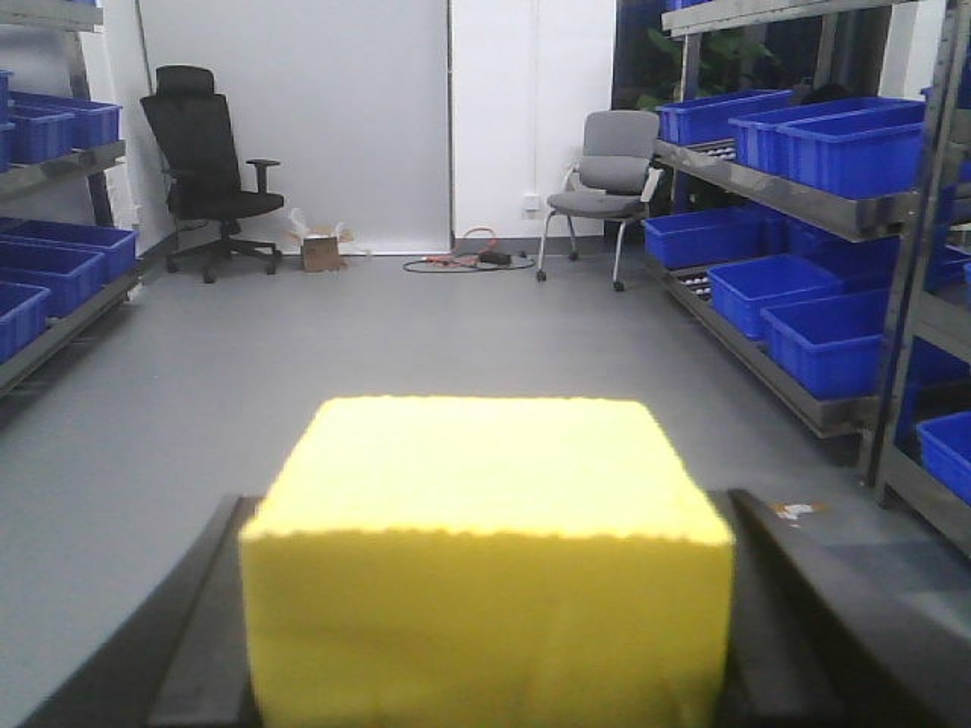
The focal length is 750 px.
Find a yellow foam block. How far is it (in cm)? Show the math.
Pixel: (487, 548)
Opposite edges: (241, 561), (732, 561)
Span in pixels = 732 - 241 = 491 px
Actual span ≈ 4.8 cm
Depth = focal length * actual span / span in pixels = 750 * 4.8 / 491 = 7.3 cm
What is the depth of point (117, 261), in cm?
318.5
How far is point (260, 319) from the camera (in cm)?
342.8
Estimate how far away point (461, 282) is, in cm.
394.9
